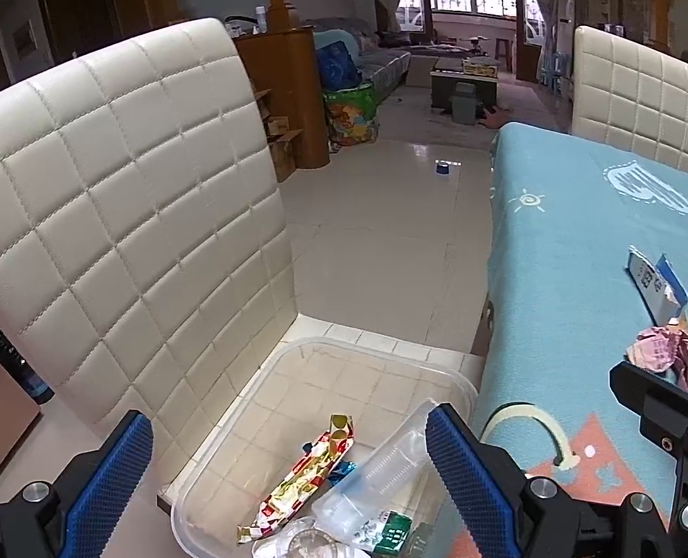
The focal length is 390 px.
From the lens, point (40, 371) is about 0.254 metres away.
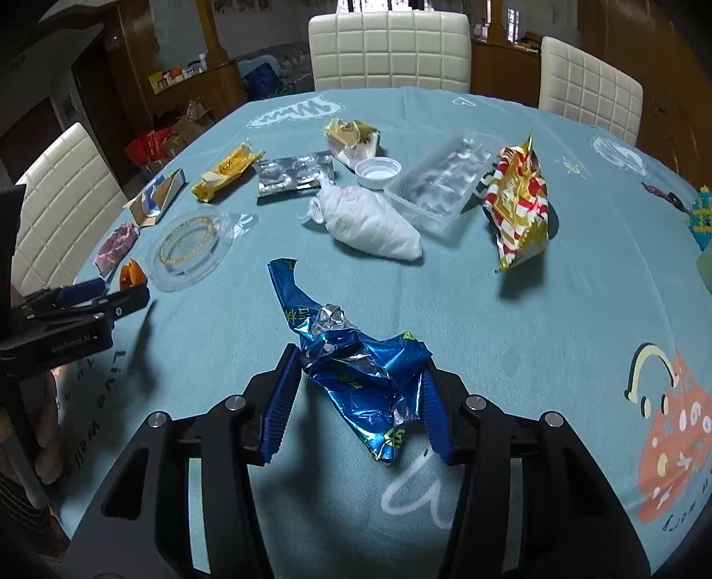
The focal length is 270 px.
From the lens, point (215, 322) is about 0.157 metres away.
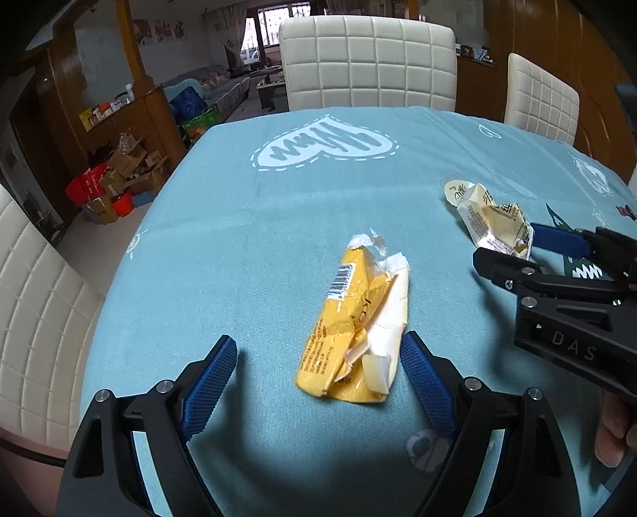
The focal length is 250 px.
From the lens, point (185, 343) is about 0.129 metres away.
